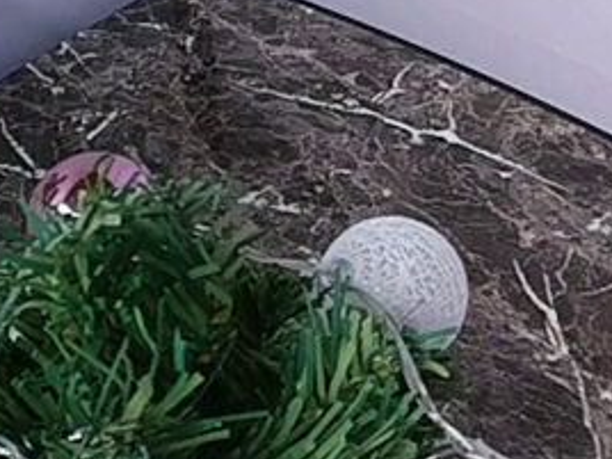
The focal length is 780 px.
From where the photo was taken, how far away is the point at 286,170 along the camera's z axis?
0.572 metres

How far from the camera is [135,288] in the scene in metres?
0.149

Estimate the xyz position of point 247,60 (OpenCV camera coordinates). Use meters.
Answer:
(-0.049, -0.147, 0.673)

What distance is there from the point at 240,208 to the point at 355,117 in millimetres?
134

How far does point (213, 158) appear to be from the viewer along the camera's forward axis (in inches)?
22.94

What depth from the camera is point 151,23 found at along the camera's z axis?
720 mm

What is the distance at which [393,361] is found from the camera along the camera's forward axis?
0.154 meters

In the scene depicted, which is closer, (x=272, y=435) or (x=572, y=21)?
(x=272, y=435)

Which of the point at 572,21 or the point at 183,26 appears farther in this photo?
the point at 183,26

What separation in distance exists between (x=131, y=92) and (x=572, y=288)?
385 mm

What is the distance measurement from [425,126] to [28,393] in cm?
50.6

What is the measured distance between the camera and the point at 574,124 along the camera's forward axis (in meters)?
0.620

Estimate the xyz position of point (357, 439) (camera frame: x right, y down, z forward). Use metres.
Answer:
(0.010, 0.036, 0.134)

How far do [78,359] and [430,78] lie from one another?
561mm

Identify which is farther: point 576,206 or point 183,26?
point 183,26

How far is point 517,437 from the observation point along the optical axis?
42.3cm

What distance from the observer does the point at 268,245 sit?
522 millimetres

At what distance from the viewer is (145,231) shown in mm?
157

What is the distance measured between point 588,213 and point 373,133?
0.175 meters

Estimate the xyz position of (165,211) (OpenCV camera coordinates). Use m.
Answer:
(-0.030, -0.004, 0.165)

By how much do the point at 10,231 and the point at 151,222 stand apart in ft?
1.334

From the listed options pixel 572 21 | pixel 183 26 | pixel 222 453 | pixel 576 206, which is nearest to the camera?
pixel 222 453

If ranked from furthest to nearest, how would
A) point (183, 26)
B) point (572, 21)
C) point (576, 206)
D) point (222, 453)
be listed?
point (183, 26) → point (572, 21) → point (576, 206) → point (222, 453)
